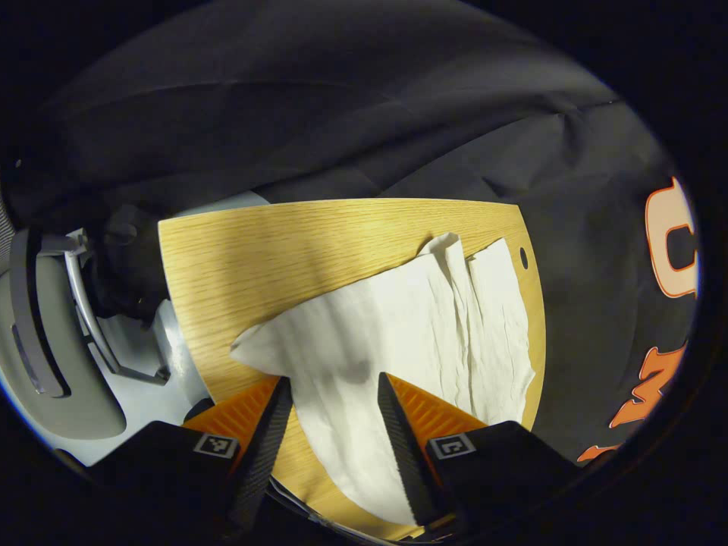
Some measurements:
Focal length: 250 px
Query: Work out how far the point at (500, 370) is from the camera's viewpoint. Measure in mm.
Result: 337
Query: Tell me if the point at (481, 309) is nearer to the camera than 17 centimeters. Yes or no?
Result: No.
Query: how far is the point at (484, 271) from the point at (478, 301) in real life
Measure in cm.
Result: 5.6
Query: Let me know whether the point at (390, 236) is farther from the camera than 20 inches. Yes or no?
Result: No.
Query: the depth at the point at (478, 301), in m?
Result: 0.299
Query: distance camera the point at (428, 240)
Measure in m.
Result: 0.244
